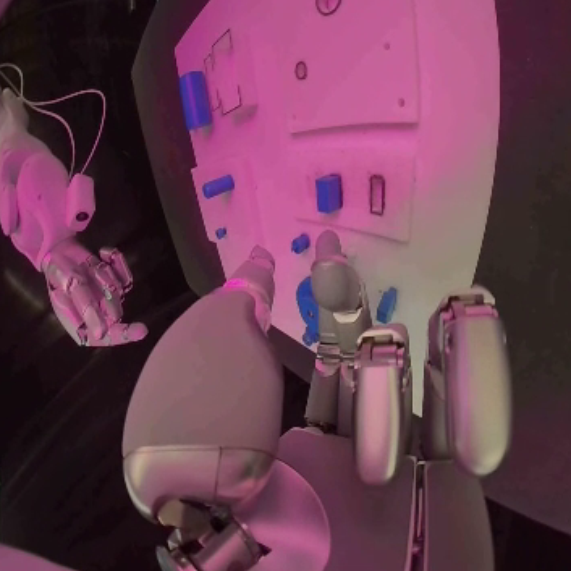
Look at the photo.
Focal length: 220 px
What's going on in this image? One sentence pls A metallic robot hand reaches over a pale, pink-lit board with several blue pieces on it, while a second robot hand sits off to the left against a dark background.
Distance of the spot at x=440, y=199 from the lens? Approximately 117 mm.
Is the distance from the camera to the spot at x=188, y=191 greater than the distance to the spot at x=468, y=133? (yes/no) Yes.
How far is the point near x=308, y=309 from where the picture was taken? 238 mm.
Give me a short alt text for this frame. Robot hand over blue parts on a board
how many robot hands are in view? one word Two
